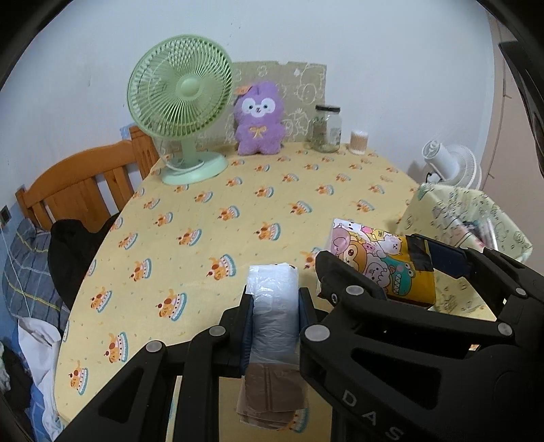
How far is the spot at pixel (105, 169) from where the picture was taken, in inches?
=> 21.1 in
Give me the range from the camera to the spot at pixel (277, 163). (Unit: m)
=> 0.497 m
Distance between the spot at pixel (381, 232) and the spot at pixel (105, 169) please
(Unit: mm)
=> 822 mm
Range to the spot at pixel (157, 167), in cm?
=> 52.7 cm
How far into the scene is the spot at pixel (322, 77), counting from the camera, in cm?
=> 50.8 cm
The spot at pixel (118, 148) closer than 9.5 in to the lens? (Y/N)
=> N
